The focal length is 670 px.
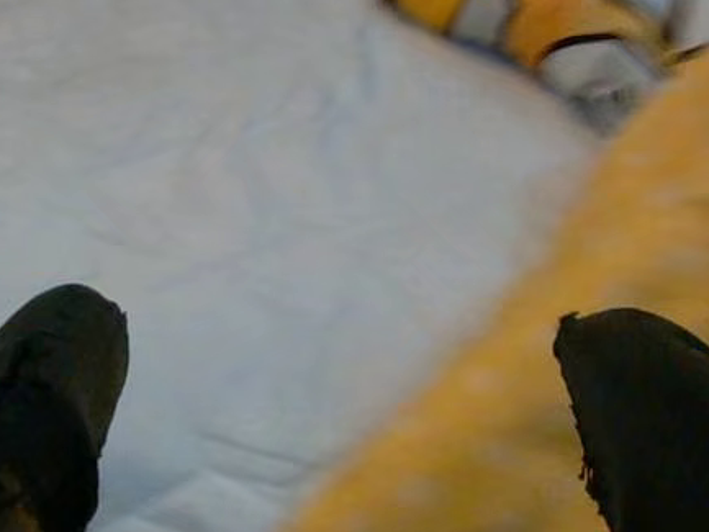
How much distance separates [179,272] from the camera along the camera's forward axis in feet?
1.08

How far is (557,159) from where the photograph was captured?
0.38 meters

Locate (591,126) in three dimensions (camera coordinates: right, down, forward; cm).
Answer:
(13.7, -8.1, 40.3)

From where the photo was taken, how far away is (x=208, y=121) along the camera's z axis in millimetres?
430

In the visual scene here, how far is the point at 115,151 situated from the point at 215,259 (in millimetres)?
127

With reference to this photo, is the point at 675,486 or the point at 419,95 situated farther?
the point at 419,95

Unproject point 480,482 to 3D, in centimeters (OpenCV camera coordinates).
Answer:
(4.2, 7.2, 22.9)

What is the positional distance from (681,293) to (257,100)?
0.30 m

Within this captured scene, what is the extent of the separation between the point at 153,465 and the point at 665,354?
23.7 centimetres

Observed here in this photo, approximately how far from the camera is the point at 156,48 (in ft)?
1.69

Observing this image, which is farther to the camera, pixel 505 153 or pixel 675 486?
pixel 505 153

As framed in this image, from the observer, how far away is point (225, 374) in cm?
29.2

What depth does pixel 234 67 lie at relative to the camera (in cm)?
48.3

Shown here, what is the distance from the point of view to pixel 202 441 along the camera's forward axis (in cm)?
27.8

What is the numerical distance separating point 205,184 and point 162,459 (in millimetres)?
165

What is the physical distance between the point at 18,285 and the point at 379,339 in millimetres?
184

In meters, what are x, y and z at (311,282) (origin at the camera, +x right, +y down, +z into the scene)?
(-0.020, 0.008, 0.321)

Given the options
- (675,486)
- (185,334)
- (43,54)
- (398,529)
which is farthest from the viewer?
(43,54)

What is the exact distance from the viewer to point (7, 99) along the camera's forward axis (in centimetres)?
46.2

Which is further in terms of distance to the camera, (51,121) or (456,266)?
(51,121)

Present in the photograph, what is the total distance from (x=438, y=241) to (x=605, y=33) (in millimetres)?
174

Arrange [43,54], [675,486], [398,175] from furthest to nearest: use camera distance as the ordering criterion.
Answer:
1. [43,54]
2. [398,175]
3. [675,486]

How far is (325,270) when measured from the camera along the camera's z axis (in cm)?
32.7
